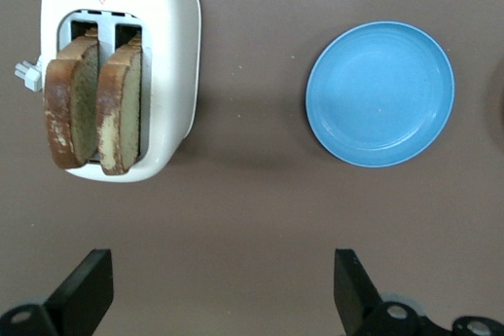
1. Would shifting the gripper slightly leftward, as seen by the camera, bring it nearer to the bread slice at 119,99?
yes
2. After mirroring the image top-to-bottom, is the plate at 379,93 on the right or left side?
right
